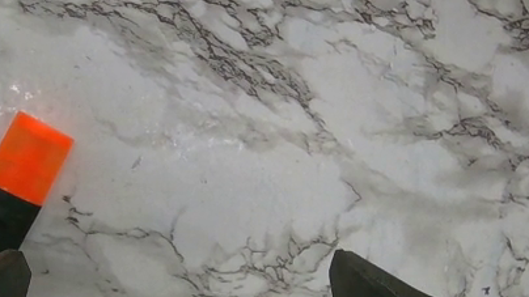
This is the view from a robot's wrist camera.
Input: What 3D move in camera directions (left/right, up/down, forward/back) takes the orange cap at (33, 151) to the position of the orange-capped marker at (7, 198)? (Unit: centimetres)
Output: Left: 1 centimetre, down: 2 centimetres, back: 0 centimetres
Input: Do you think the orange cap at (33, 151) is too wide for the gripper fingers if they open to 1 centimetre?
Options: Yes | No
Output: Yes
